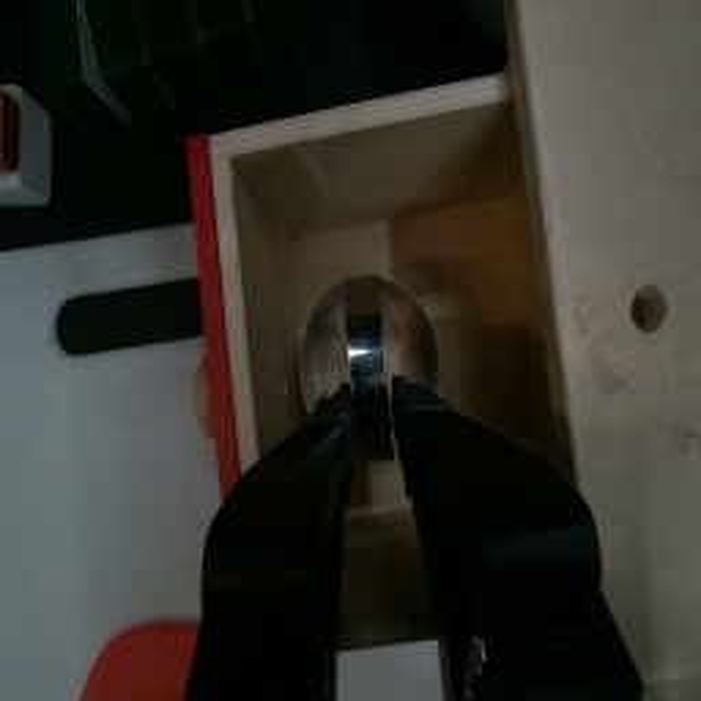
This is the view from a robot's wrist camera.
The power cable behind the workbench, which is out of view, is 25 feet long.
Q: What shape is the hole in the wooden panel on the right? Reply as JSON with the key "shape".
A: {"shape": "round"}
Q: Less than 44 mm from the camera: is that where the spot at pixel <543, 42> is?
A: Nope.
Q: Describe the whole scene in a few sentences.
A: A black two-fingered gripper reaches down into an open wooden compartment with a red front, where there is a shiny round metal object with a strap-like handle across it. To the left is a pale surface with a dark rounded slot or strip, and to the right is a light wooden panel with a small round hole. The upper left is dark, and something red shows at the bottom left.
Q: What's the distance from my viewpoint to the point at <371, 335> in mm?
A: 129 mm.
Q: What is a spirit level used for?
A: A spirit level is used to check whether a surface is perfectly horizontal or vertical.
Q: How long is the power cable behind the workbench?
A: 25 feet
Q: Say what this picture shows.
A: It shows a black gripper over a shiny metal object inside an open wooden drawer with a red front.
